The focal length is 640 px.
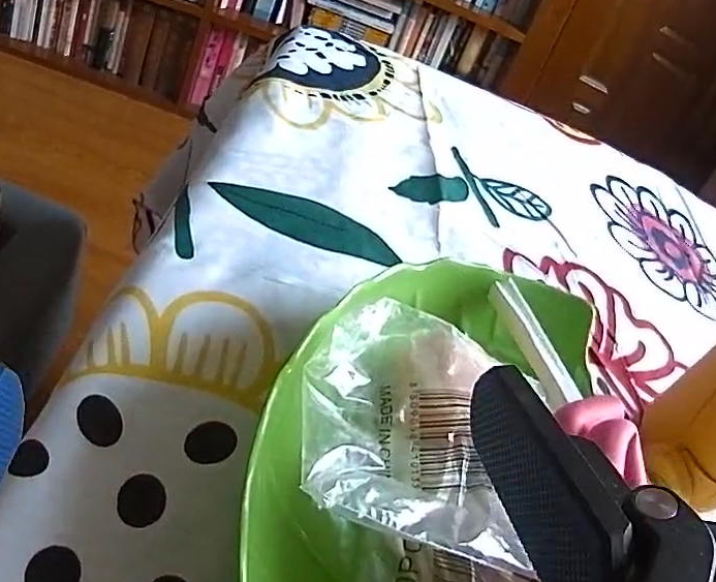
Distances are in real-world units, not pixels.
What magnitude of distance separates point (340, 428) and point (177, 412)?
0.073 m

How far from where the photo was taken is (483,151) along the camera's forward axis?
1.522 feet

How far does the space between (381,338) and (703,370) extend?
0.178 meters

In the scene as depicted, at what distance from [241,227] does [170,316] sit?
70 mm

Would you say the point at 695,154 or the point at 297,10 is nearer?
the point at 297,10

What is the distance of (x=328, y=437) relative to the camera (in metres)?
0.176

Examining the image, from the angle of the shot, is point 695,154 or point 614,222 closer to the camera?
point 614,222

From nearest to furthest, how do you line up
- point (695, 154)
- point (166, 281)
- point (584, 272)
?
point (166, 281) < point (584, 272) < point (695, 154)

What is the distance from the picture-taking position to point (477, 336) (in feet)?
0.956

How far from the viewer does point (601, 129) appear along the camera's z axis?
6.035ft

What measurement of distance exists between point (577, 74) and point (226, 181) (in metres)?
1.695

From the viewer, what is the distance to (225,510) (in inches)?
8.00

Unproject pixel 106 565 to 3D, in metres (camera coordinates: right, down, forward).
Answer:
(-0.073, 0.088, 0.173)

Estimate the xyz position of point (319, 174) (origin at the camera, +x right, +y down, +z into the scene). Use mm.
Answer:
(-22, -67, 361)

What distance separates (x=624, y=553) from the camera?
0.075 meters

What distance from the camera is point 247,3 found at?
151.7cm

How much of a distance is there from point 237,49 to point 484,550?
1.622 meters

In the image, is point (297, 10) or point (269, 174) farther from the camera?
point (297, 10)

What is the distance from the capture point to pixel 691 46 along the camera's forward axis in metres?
1.670

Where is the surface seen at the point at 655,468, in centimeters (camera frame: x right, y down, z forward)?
(14.1, 8.6, 26.7)

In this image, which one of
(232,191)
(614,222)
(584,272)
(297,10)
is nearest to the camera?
(232,191)

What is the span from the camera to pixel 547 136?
0.532 meters

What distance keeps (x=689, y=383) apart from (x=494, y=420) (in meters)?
0.217
